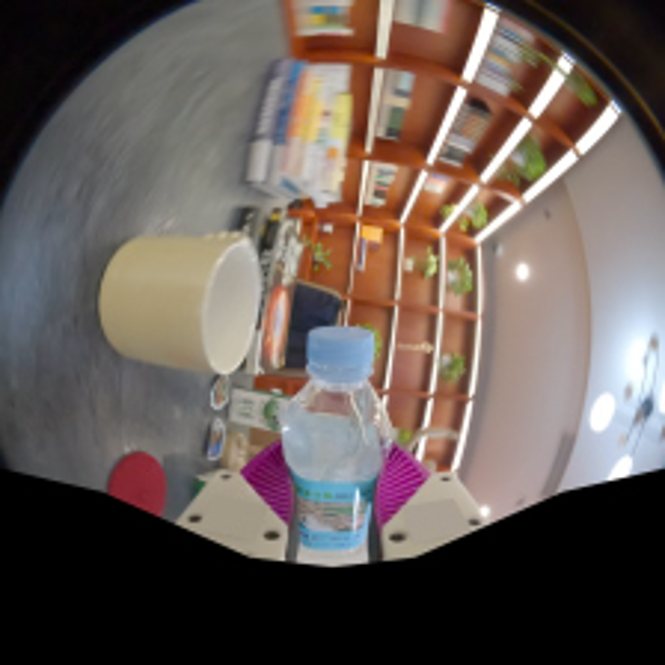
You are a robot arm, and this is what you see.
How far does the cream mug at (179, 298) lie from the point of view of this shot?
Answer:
0.11 meters
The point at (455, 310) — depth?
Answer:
2.26 meters
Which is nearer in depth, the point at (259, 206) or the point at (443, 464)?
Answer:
the point at (259, 206)
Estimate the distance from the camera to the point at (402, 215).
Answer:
2.28 meters
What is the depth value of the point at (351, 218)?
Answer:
2.33 meters
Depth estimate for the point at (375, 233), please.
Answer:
2.37 meters
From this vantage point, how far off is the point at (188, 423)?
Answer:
0.24 meters
